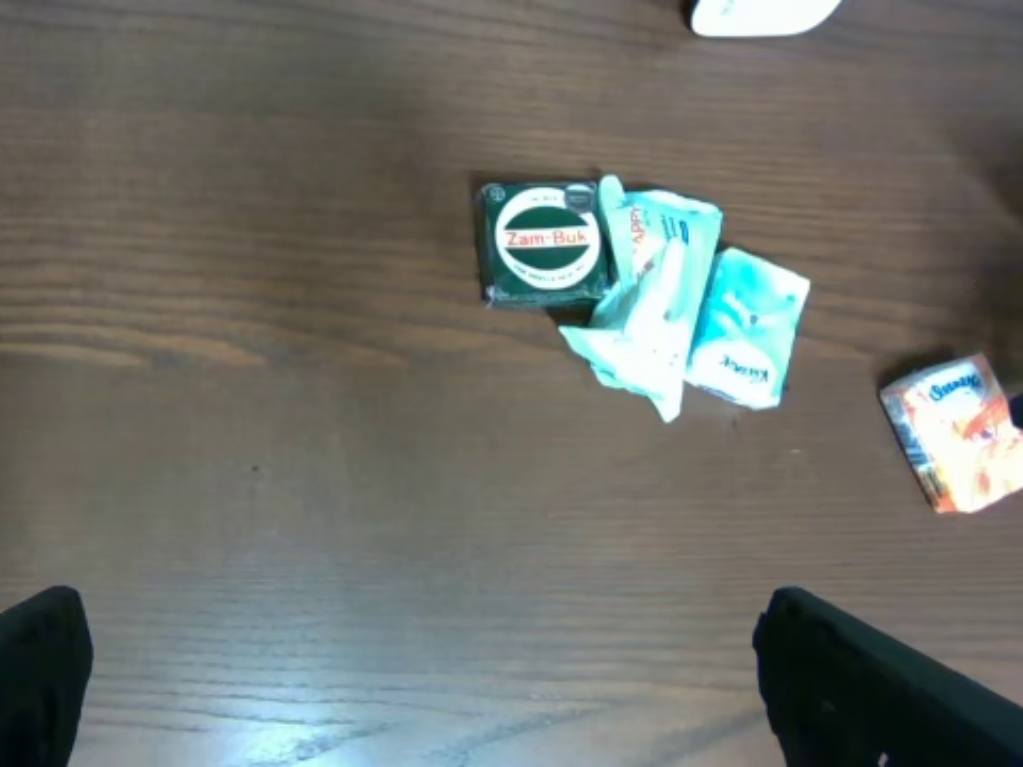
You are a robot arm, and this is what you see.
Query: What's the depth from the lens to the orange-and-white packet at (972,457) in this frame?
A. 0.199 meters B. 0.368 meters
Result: B. 0.368 meters
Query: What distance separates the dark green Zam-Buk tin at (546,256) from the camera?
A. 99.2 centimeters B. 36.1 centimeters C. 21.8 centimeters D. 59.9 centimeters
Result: B. 36.1 centimeters
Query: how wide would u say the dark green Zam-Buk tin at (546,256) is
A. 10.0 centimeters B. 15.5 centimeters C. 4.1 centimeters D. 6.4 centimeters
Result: D. 6.4 centimeters
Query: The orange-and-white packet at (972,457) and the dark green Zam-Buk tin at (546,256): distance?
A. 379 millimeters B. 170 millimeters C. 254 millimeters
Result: C. 254 millimeters
